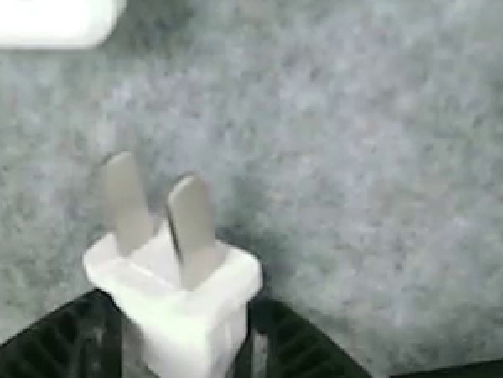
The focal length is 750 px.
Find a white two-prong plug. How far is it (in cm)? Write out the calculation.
Pixel: (181, 284)
Endpoints: (132, 324), (252, 256)
Apparent size = sqrt((252 - 132)**2 + (324 - 256)**2) = 138 px
Physical size ~ 2.0 cm
Distance from the camera = focal length * physical size / apparent size = 750 * 2.0 / 138 = 10.9 cm
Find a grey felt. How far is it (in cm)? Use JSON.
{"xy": [408, 27], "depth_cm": 9.6}
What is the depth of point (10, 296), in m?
0.120
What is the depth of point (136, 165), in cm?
10.4
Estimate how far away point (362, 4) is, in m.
0.095
